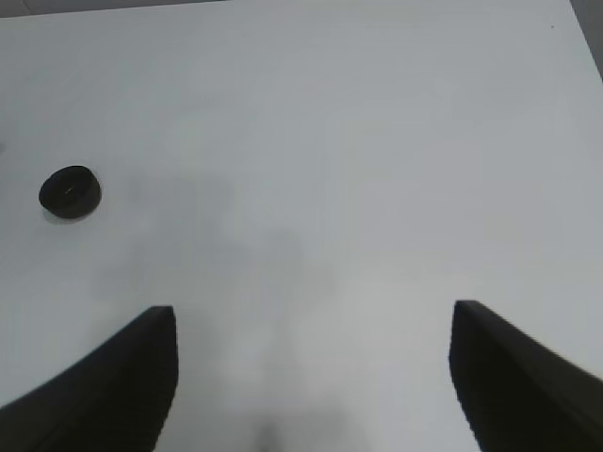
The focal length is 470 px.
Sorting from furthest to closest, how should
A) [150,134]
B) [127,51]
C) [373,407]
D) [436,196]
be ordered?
[127,51]
[150,134]
[436,196]
[373,407]

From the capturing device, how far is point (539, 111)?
1.486 ft

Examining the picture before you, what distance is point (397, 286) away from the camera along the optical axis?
1.204 feet

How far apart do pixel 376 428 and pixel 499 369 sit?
0.26 m

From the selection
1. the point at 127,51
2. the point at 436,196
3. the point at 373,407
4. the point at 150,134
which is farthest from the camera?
the point at 127,51

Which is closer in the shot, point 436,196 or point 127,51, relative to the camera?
point 436,196

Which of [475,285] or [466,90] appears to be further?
[466,90]

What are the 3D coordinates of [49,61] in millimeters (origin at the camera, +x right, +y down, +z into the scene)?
(-291, -171, 549)

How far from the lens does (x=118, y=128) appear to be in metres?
0.48

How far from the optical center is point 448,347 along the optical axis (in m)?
0.09

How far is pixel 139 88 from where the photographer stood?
514mm

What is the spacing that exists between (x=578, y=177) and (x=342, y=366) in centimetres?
26.1

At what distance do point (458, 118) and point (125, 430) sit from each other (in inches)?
17.46

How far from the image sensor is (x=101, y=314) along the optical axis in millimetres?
371

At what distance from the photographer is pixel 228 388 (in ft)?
1.09

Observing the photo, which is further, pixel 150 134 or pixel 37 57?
pixel 37 57

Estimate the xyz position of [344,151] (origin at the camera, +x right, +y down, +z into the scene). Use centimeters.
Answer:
(4.0, -5.6, 44.6)

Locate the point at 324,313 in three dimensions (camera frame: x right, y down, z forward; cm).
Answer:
(1.7, 7.9, 35.9)

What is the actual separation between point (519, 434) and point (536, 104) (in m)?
0.46

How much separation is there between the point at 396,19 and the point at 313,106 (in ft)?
0.54

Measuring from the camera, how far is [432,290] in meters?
0.36

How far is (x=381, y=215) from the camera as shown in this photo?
1.324 ft

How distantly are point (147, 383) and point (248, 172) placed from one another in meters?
0.36
